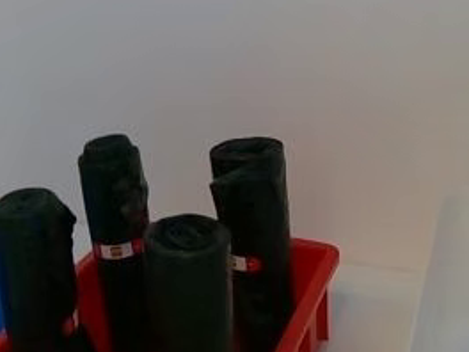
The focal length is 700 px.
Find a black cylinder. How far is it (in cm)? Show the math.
Pixel: (185, 246)
Opposite edges: (158, 349), (232, 343)
Span in the image = √((232 − 158)² + (349 − 343)²) = 74 px
Physical span ≈ 3.7 cm
Depth = focal length × physical span / span in the image = 700 × 3.7 / 74 = 35.0 cm
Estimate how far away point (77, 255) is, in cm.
65.3
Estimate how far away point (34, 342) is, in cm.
38.2
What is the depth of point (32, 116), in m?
0.67
